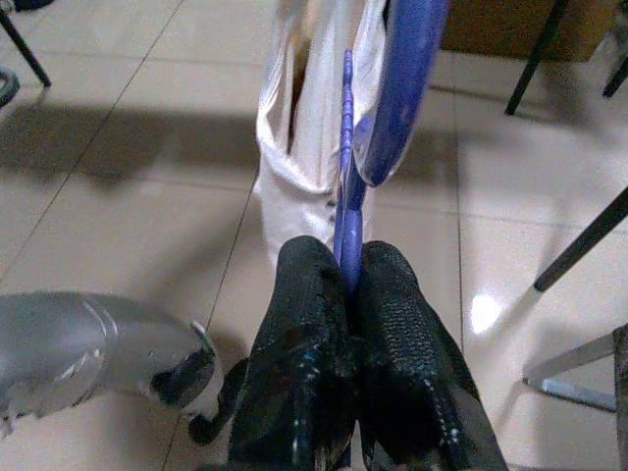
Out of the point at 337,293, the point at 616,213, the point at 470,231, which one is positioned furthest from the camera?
the point at 470,231

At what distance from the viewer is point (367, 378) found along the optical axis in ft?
0.203

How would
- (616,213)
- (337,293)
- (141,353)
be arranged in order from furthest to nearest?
(616,213), (141,353), (337,293)

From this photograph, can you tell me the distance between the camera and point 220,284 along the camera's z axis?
3.029 ft

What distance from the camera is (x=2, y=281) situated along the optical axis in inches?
38.56

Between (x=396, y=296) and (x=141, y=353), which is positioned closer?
(x=396, y=296)

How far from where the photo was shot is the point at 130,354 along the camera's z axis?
389 millimetres

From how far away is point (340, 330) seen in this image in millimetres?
63

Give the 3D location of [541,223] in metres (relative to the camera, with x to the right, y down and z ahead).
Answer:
(0.561, -0.032, 0.956)

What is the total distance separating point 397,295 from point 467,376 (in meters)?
0.017

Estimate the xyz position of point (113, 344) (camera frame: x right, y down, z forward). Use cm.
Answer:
(-18.3, 10.0, 36.1)

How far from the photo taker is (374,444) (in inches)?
2.39

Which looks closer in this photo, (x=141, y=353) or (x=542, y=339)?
(x=141, y=353)

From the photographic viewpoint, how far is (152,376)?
1.459ft

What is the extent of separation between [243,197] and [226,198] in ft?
0.157

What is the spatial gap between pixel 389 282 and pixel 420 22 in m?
0.044

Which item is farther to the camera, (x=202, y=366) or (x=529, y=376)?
(x=529, y=376)

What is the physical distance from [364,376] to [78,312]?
0.356 m

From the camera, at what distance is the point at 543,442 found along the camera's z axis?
721mm

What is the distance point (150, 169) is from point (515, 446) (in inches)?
43.42

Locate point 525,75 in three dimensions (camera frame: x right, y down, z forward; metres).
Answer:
(0.587, -0.444, 1.068)

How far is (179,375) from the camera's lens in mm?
476

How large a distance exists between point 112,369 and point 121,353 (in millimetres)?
15
